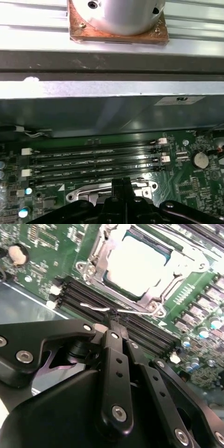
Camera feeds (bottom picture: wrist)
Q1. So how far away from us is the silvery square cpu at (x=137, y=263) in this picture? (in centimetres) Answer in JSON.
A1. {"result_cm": 15.9}

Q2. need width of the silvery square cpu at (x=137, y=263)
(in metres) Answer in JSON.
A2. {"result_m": 0.047}

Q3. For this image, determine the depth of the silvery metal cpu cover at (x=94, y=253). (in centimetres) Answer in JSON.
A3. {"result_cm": 16.7}

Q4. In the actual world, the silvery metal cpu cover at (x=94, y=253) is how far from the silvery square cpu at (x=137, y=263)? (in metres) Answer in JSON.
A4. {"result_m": 0.040}

